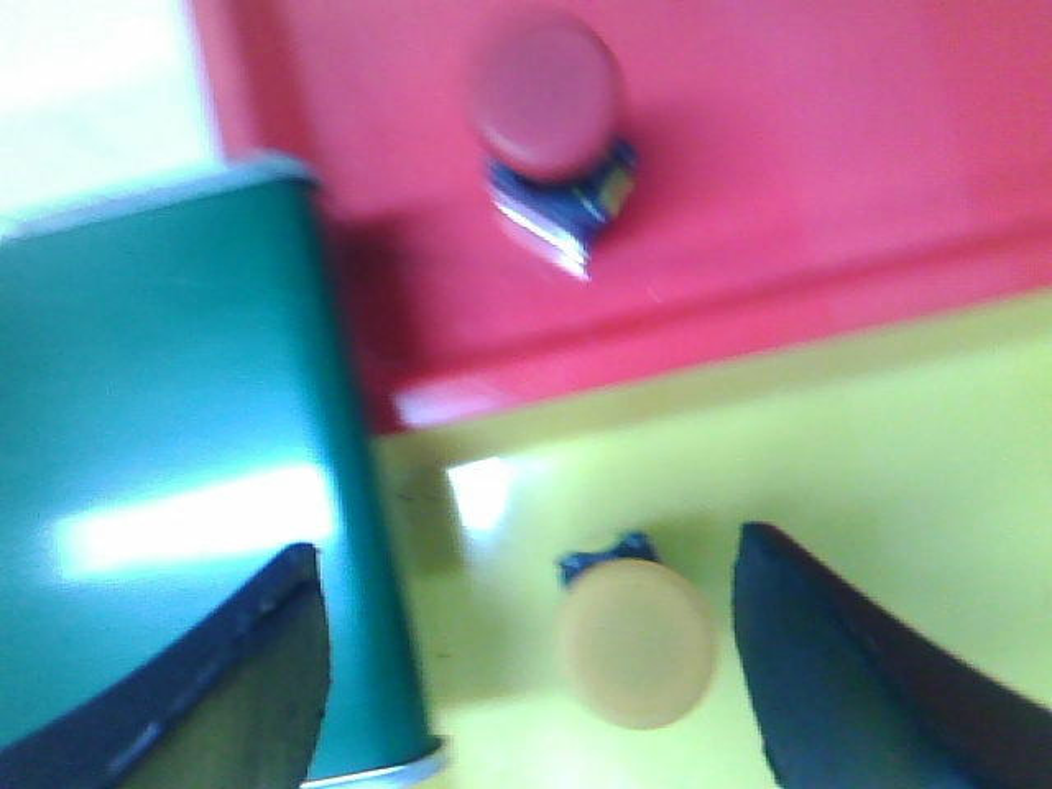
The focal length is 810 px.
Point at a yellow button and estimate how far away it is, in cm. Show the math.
Position in the image: (636, 636)
Edge pixels: (636, 559), (636, 727)
Size in pixels = 727 − 559 = 168 px
Physical size ≈ 3.8 cm
Depth = focal length × physical size ÷ size in pixels = 810 × 3.8 ÷ 168 = 18.3 cm
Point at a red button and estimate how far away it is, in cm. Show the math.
Position in the image: (546, 106)
Edge pixels: (473, 93), (619, 103)
Size in pixels = √((619 − 473)² + (103 − 93)²) = 146 px
Physical size ≈ 3.5 cm
Depth = focal length × physical size ÷ size in pixels = 810 × 3.5 ÷ 146 = 19.4 cm
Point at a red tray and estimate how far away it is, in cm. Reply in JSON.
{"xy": [845, 173], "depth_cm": 26.7}
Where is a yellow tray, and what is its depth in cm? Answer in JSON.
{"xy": [893, 447], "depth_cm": 26.2}
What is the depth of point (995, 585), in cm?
25.6
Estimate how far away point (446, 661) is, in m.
0.266
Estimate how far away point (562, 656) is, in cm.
19.1
